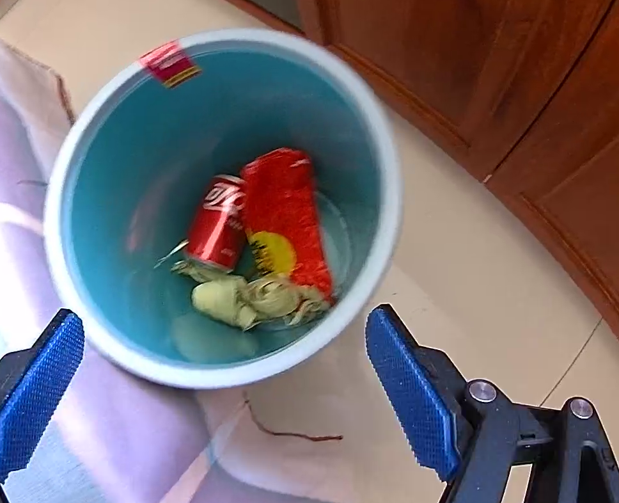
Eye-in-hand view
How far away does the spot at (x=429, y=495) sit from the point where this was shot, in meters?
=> Looks like 0.570 meters.
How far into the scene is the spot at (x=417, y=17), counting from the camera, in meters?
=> About 0.366 meters from the camera.
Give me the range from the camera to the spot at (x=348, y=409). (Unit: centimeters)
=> 61.2 centimeters from the camera.
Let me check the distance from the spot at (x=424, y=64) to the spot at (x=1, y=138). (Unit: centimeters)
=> My estimate is 47.1 centimeters.
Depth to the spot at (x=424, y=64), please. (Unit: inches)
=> 17.1 inches.
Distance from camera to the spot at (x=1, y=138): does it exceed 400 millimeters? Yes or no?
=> No
